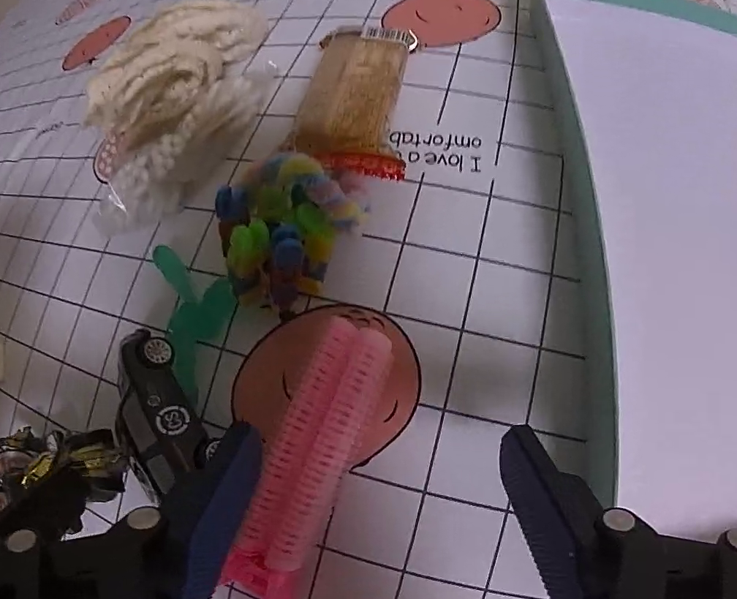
[request] How far away does the point at (80,325) sit from the point where this was shot? In centimetres, please. Tell me briefly.
[reply] Close to 18.8 centimeters.
[request] From this vantage point, how far off is the teal-rimmed tray at (581,205)? In centimetres, please. Tell me briefly.
[reply] 15.4 centimeters.
[request] At what distance from the camera does the pink hair roller at (318,454) appear? In centimetres, please. Tell me briefly.
[reply] Approximately 12.8 centimeters.
[request] How far away from the viewer does the point at (240,86) sit? In centimetres, please. Tell me briefly.
[reply] That's 19.6 centimeters.
[request] I need to know: is the point at (104,507) over 30 centimeters from the camera? Yes or no?
[reply] no
